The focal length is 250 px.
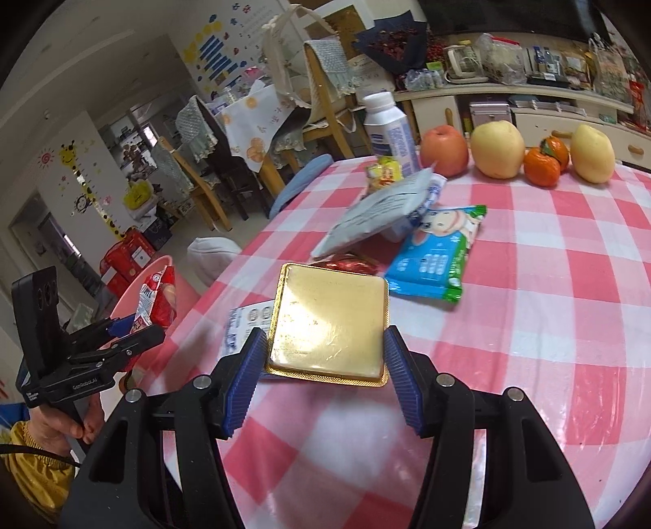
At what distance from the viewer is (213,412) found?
0.061m

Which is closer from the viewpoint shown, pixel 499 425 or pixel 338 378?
pixel 499 425

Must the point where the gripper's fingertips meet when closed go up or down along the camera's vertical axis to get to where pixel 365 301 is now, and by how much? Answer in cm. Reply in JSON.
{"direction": "up", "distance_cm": 2.0}

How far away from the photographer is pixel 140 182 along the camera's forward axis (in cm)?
239.3

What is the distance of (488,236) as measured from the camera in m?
0.208

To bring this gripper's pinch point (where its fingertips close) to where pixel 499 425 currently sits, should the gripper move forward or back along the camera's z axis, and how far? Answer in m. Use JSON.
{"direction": "back", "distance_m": 0.078}

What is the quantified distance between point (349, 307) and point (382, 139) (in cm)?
26.1

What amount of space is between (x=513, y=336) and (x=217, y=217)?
2.314 m

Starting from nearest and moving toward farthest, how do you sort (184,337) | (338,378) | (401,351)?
(401,351), (338,378), (184,337)

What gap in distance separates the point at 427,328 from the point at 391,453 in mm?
96

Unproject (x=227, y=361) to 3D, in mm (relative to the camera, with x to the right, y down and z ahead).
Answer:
(-38, 35, 85)

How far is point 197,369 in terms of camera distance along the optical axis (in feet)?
0.778

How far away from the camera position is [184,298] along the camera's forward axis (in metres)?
0.356

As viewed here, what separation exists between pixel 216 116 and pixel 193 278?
105.9 centimetres

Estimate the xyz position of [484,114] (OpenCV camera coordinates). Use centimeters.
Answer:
(76.7, -75.5, 86.3)

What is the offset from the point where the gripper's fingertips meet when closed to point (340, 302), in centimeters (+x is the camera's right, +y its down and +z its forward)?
(0.6, -2.0, -0.1)

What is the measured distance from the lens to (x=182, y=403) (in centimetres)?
5.8

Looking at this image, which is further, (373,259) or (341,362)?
(373,259)

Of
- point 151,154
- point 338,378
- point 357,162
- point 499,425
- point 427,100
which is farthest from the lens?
point 151,154

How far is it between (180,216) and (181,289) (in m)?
3.378

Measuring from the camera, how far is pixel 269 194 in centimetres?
158.7

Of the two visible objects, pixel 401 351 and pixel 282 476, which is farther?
pixel 282 476

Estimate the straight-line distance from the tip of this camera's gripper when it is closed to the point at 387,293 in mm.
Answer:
39

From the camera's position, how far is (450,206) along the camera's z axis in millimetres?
262

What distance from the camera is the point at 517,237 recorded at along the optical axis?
0.191 meters

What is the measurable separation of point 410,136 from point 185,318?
41.3 centimetres

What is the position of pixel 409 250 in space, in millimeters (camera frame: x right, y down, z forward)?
(72, -16, 211)
